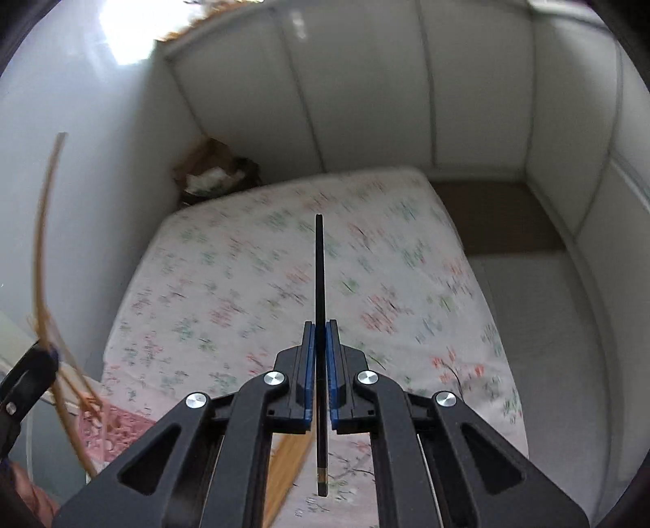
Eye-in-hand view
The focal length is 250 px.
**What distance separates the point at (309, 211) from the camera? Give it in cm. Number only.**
39.6

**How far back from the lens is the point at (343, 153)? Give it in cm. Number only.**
80.0

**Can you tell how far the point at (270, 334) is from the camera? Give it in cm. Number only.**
28.4

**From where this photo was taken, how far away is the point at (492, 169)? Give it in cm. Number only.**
73.5

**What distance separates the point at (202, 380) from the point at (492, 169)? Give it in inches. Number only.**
41.9

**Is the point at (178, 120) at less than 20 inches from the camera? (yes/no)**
No

